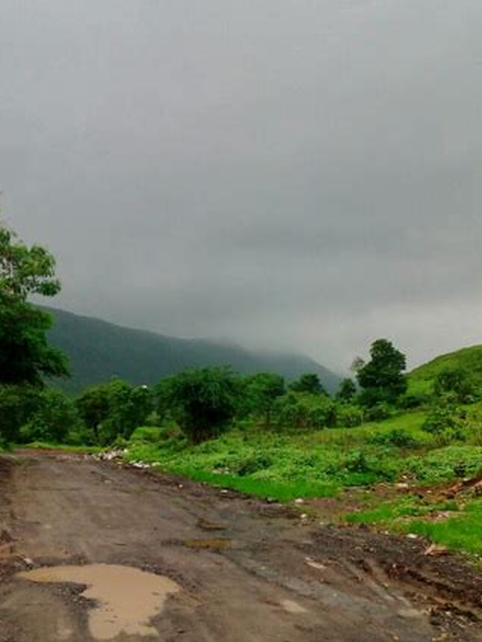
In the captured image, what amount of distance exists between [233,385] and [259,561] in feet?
91.1

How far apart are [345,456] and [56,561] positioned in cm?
1578

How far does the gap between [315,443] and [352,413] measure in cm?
2450

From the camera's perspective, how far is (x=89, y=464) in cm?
3175

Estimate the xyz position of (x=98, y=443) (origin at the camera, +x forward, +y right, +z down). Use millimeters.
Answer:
(71829, -16463, 14300)

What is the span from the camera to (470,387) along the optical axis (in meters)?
52.6

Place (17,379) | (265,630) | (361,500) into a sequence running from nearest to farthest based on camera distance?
(265,630)
(361,500)
(17,379)

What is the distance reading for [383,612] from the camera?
25.4ft

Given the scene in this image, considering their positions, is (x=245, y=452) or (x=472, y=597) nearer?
(x=472, y=597)

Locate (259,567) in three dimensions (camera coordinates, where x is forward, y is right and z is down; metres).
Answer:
(9.87, 0.29, 3.98)

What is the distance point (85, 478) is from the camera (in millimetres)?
23532

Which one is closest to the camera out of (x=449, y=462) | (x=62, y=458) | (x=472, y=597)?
(x=472, y=597)

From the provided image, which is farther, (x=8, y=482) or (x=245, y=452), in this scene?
(x=245, y=452)

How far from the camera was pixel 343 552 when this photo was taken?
11.3 meters

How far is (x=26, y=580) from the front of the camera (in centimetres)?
828

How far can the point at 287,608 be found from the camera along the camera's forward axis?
25.3ft

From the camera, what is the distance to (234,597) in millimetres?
8000

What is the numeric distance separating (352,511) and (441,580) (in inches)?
268

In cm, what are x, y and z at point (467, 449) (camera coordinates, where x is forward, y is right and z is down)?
(2313, 857, 488)

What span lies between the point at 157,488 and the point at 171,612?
1384 cm

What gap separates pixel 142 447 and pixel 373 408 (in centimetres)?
2720

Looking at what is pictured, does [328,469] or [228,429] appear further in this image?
[228,429]

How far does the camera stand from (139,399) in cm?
6147
